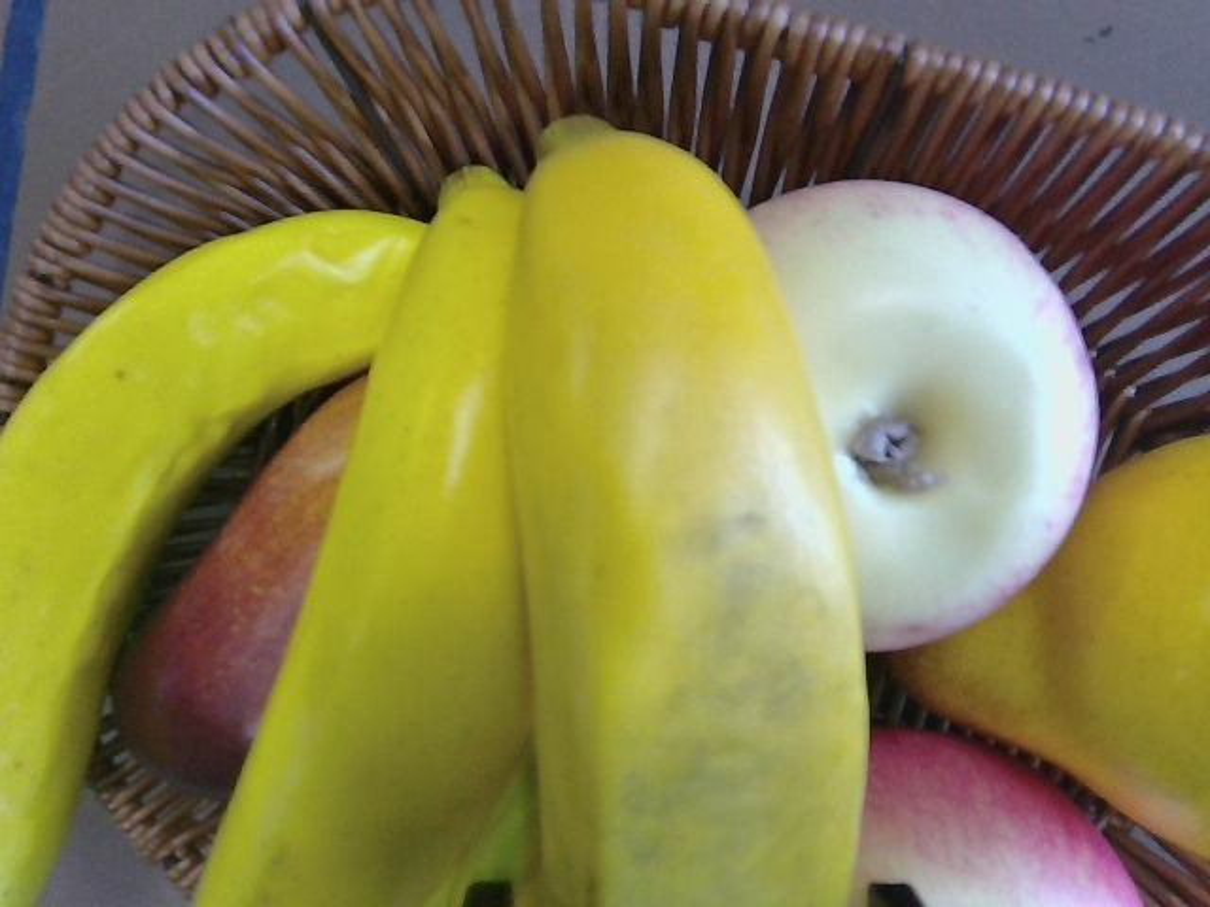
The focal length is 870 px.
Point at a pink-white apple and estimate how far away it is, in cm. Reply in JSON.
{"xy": [942, 344], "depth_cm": 12.5}
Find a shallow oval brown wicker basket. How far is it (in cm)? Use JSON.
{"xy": [312, 104], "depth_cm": 17.9}
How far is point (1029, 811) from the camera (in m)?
0.156
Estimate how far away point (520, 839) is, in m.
0.129
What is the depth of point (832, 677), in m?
0.100
